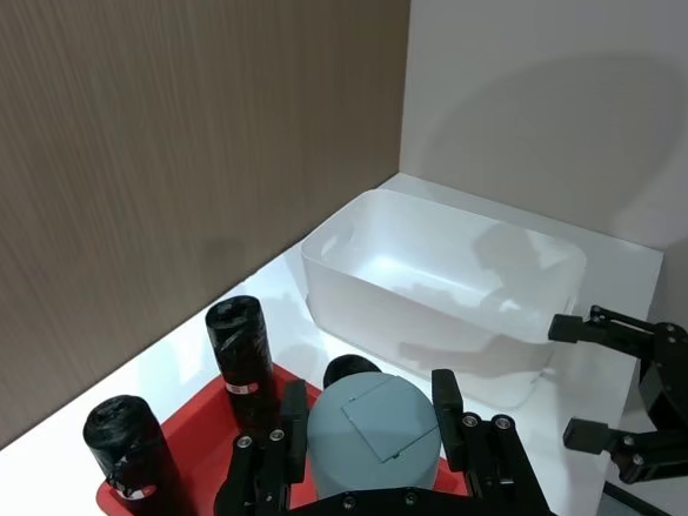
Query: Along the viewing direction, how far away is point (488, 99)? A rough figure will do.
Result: 79 cm
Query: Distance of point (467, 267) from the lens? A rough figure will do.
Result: 66 cm
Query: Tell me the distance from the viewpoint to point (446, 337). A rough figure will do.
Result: 48 cm
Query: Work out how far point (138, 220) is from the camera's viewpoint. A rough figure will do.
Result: 50 cm
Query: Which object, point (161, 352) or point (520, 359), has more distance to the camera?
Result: Point (161, 352)
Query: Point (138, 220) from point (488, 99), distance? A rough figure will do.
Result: 60 cm
